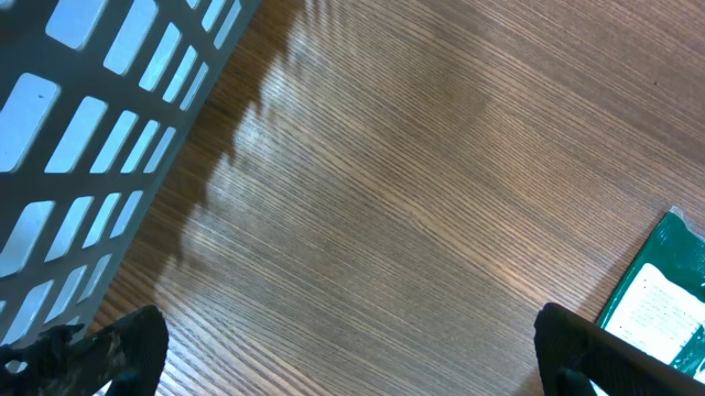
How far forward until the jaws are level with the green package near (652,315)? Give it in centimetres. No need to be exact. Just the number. 11
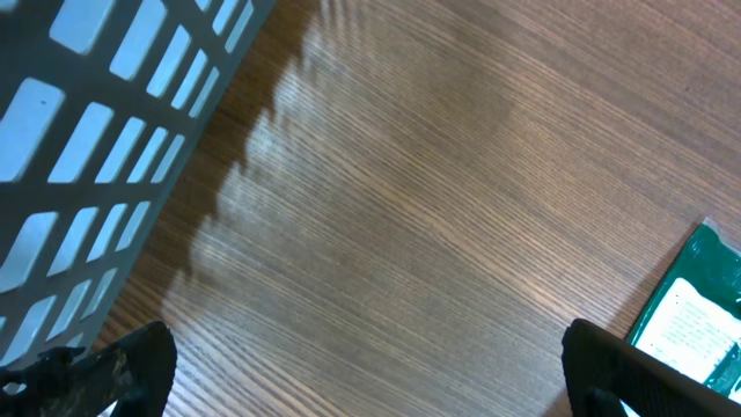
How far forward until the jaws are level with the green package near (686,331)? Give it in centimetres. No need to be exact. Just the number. 12
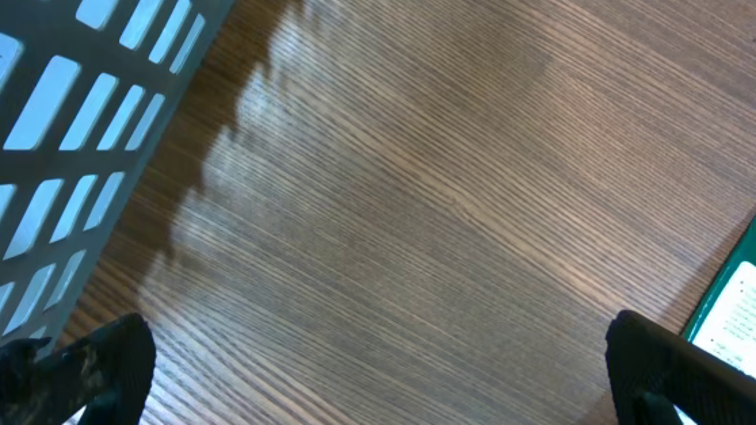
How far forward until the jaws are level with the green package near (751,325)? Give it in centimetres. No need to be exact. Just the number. 11
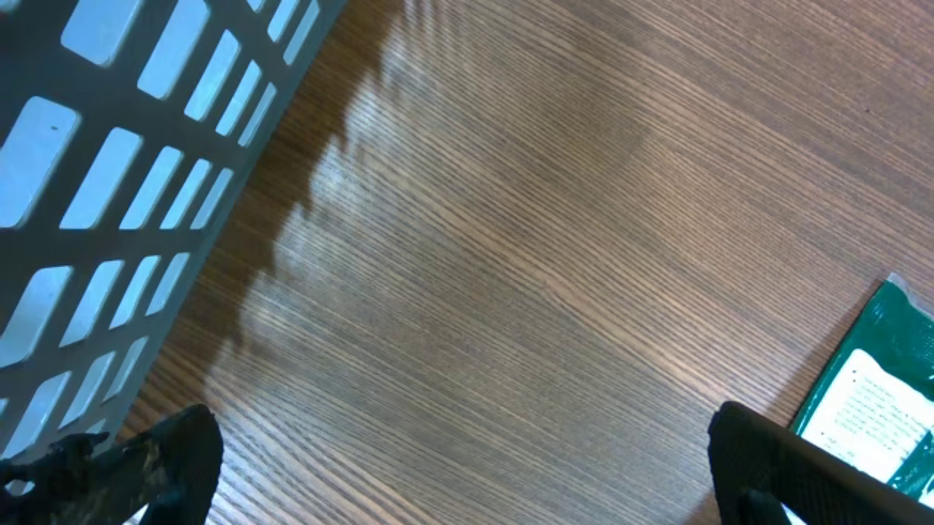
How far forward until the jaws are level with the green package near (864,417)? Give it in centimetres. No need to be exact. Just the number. 12
